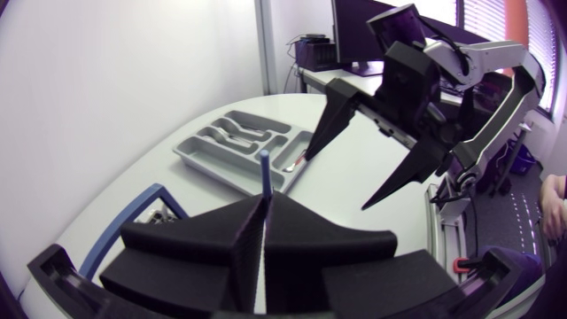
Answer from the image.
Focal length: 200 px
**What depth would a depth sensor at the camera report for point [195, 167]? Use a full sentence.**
The camera sees point [195, 167] at a depth of 20.7 inches.

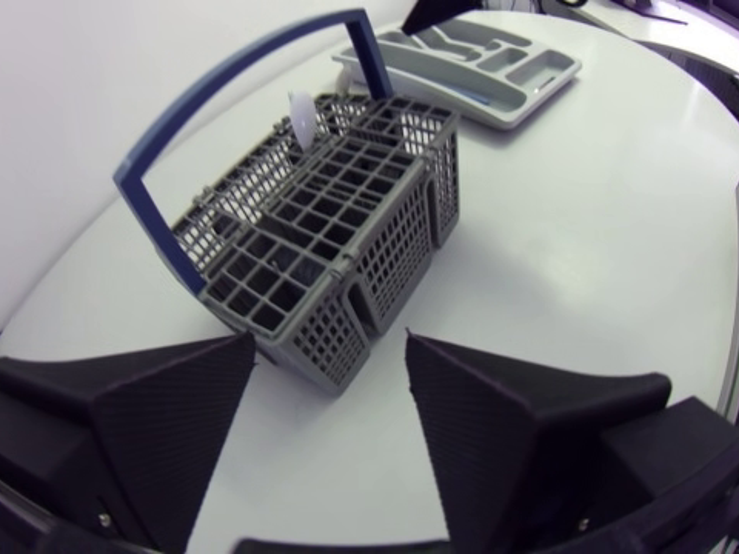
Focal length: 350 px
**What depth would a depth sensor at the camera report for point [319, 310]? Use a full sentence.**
The camera sees point [319, 310] at a depth of 7.5 inches.

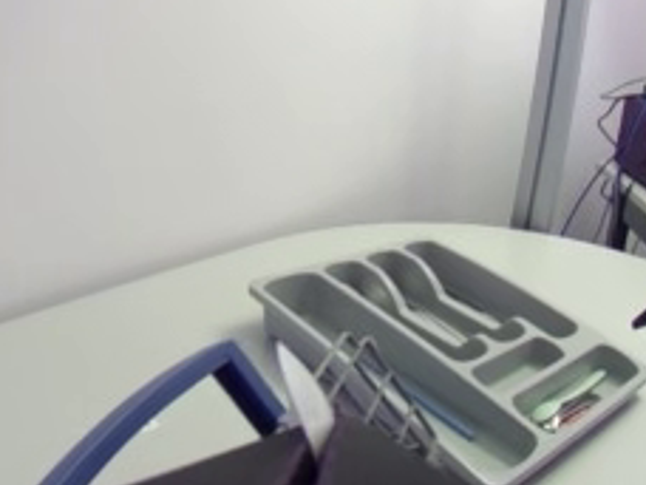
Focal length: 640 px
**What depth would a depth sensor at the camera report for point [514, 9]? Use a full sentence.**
The camera sees point [514, 9] at a depth of 49.8 inches.

